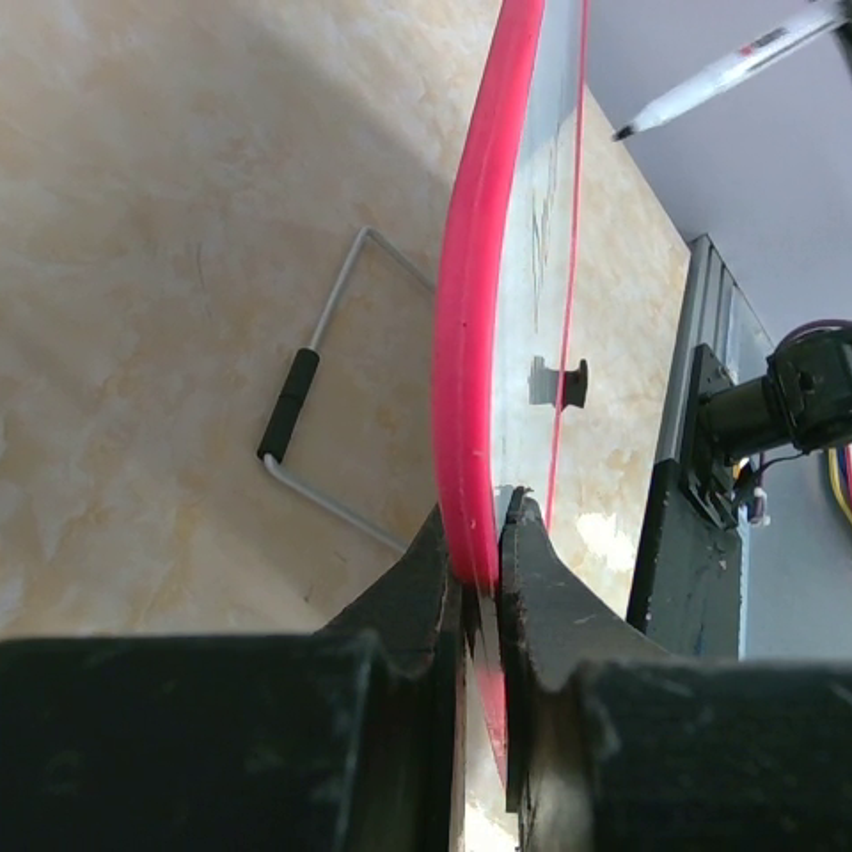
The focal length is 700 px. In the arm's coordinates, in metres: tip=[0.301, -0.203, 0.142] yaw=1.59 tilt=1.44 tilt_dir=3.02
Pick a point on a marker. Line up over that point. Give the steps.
Marker: at (725, 70)
Going straight down, the gripper lands at: (211, 617)
Error right in the image ≈ 0.048 m
Error up in the image ≈ 0.145 m
Image right, in the arm's axes = (cos(yaw), sin(yaw)) = (cos(1.59), sin(1.59)) = (-0.019, 1.000)
Image up, in the arm's axes = (-sin(yaw), cos(yaw)) = (-1.000, -0.019)
Move = error right × image right + error up × image up = 0.048 × (-0.019, 1.000) + 0.145 × (-1.000, -0.019) = (-0.146, 0.045) m
New position = tip + move = (0.301, -0.203) + (-0.146, 0.045) = (0.155, -0.158) m
Length of the move = √((-0.146)² + 0.045²) = 0.153 m
Lined up before the move (within 0.02 m)? 0.153 ≥ 0.02, so no
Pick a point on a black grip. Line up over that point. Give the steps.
Black grip: at (299, 382)
Going straight down, the gripper lands at: (211, 617)
Error right in the image ≈ 0.015 m
Error up in the image ≈ 0.097 m
Image right, in the arm's axes = (cos(yaw), sin(yaw)) = (cos(1.59), sin(1.59)) = (-0.019, 1.000)
Image up, in the arm's axes = (-sin(yaw), cos(yaw)) = (-1.000, -0.019)
Move = error right × image right + error up × image up = 0.015 × (-0.019, 1.000) + 0.097 × (-1.000, -0.019) = (-0.097, 0.013) m
New position = tip + move = (0.301, -0.203) + (-0.097, 0.013) = (0.204, -0.190) m
Length of the move = √((-0.097)² + 0.013²) = 0.098 m
Lined up before the move (within 0.02 m)? 0.098 ≥ 0.02, so no
